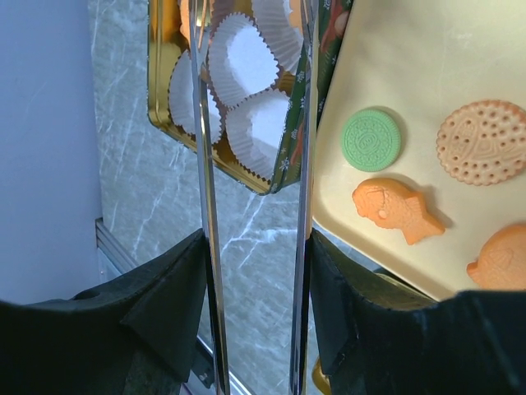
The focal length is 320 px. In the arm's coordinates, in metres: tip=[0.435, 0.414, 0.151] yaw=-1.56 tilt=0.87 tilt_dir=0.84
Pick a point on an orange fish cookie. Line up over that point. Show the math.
Orange fish cookie: at (384, 201)
Going straight down, the gripper lands at: (367, 182)
Error right in the image ≈ 0.014 m
Error up in the image ≈ -0.011 m
Image right, in the arm's axes = (cos(yaw), sin(yaw)) = (cos(-1.56), sin(-1.56)) = (0.011, -1.000)
Image up, in the arm's axes = (-sin(yaw), cos(yaw)) = (1.000, 0.011)
Move = error right × image right + error up × image up = 0.014 × (0.011, -1.000) + (-0.011) × (1.000, 0.011) = (-0.011, -0.014) m
Target = tip + move = (0.435, 0.414) + (-0.011, -0.014) = (0.424, 0.400) m
Distance to move = √((-0.011)² + (-0.014)²) = 0.018 m
Lined up to begin with (within 0.02 m)? 0.018 < 0.02, so yes
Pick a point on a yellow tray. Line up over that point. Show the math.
Yellow tray: at (417, 59)
Going straight down, the gripper lands at: (367, 182)
Error right in the image ≈ 0.020 m
Error up in the image ≈ 0.080 m
Image right, in the arm's axes = (cos(yaw), sin(yaw)) = (cos(-1.56), sin(-1.56)) = (0.011, -1.000)
Image up, in the arm's axes = (-sin(yaw), cos(yaw)) = (1.000, 0.011)
Move = error right × image right + error up × image up = 0.020 × (0.011, -1.000) + 0.080 × (1.000, 0.011) = (0.080, -0.019) m
Target = tip + move = (0.435, 0.414) + (0.080, -0.019) = (0.515, 0.395) m
Distance to move = √(0.080² + (-0.019)²) = 0.082 m
Lined up to begin with (within 0.02 m)? 0.082 ≥ 0.02, so no
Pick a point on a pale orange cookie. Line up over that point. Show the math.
Pale orange cookie: at (481, 141)
Going straight down, the gripper lands at: (367, 182)
Error right in the image ≈ 0.063 m
Error up in the image ≈ 0.034 m
Image right, in the arm's axes = (cos(yaw), sin(yaw)) = (cos(-1.56), sin(-1.56)) = (0.011, -1.000)
Image up, in the arm's axes = (-sin(yaw), cos(yaw)) = (1.000, 0.011)
Move = error right × image right + error up × image up = 0.063 × (0.011, -1.000) + 0.034 × (1.000, 0.011) = (0.035, -0.063) m
Target = tip + move = (0.435, 0.414) + (0.035, -0.063) = (0.470, 0.351) m
Distance to move = √(0.035² + (-0.063)²) = 0.072 m
Lined up to begin with (within 0.02 m)? 0.072 ≥ 0.02, so no
